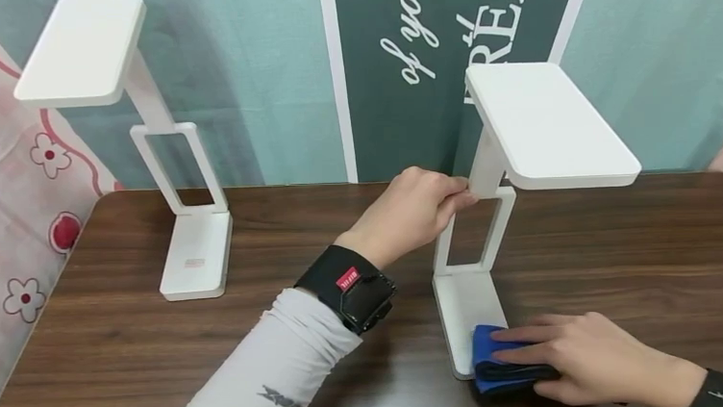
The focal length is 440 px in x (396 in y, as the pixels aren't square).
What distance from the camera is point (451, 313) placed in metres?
0.497

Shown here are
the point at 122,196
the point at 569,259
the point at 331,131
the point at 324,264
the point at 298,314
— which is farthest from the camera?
the point at 122,196

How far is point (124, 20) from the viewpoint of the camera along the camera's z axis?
1.359 feet

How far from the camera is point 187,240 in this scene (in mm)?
592

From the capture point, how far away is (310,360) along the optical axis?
32.5 centimetres

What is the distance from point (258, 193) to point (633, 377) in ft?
1.891

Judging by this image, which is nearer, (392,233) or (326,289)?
(326,289)

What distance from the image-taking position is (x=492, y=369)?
0.399 m

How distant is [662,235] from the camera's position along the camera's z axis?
0.601 meters

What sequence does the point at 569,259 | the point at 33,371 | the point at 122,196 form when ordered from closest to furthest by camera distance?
1. the point at 33,371
2. the point at 569,259
3. the point at 122,196

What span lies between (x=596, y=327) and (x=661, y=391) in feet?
0.243

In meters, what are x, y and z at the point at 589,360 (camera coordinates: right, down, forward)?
(0.187, 0.142, 0.338)

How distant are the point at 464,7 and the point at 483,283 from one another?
0.333m

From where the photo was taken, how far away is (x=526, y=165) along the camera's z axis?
0.243 metres

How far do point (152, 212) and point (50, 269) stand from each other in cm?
15.0

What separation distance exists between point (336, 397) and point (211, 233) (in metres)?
0.291

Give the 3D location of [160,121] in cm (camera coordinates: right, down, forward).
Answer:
(-22.1, -9.8, 52.4)

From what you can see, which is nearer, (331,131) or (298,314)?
(298,314)

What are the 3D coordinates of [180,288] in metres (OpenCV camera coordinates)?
(-0.219, 0.114, 0.540)

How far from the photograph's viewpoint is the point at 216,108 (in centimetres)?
60.0

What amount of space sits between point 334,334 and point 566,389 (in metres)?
0.218

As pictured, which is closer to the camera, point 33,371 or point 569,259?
point 33,371

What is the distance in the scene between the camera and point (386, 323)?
1.737 ft
